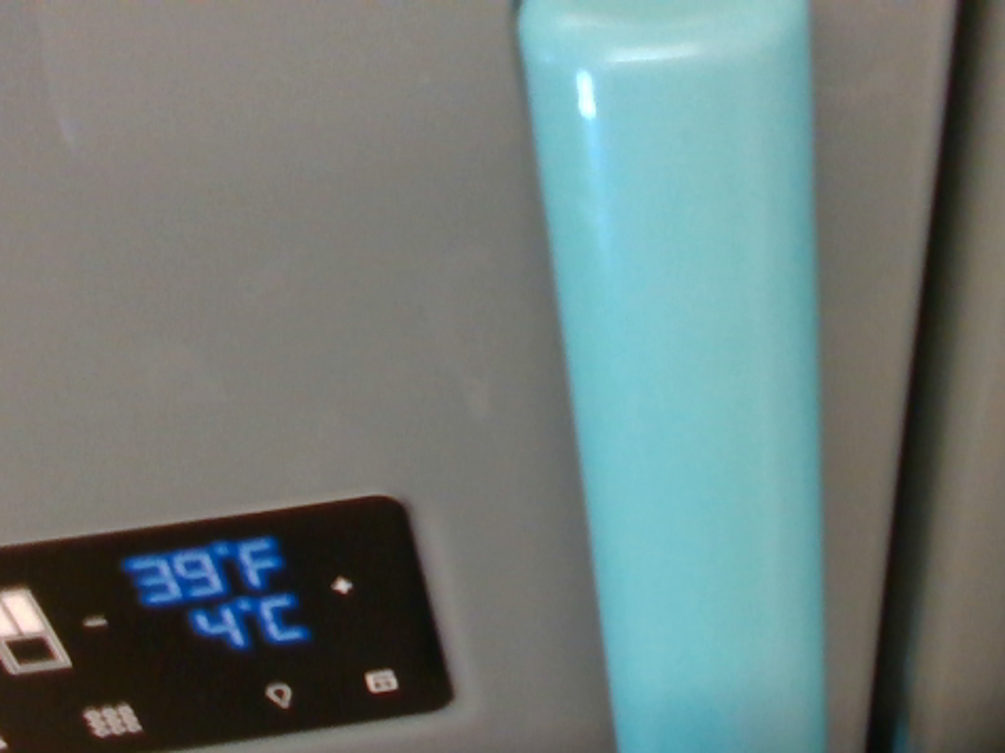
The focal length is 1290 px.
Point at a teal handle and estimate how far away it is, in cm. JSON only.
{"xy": [673, 104], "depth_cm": 9.8}
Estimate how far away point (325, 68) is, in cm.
11.9
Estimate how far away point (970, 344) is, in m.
0.128
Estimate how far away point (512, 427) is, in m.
0.141
